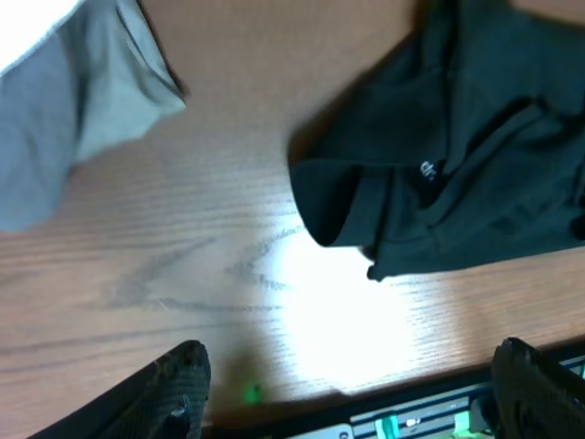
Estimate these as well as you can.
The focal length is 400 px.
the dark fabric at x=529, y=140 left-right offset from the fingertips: 13.8 centimeters to the right
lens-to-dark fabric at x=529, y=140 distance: 30.7 centimeters
